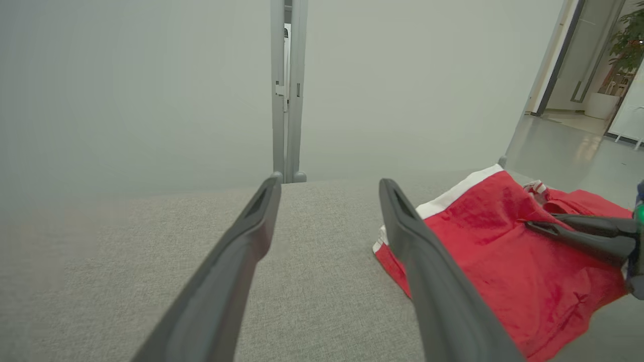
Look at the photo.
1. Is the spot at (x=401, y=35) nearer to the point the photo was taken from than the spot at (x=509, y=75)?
yep
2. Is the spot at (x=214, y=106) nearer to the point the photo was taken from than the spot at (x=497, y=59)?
yep
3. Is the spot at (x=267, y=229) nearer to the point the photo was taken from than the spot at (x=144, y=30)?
yep
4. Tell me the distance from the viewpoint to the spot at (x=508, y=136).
101.8 centimetres
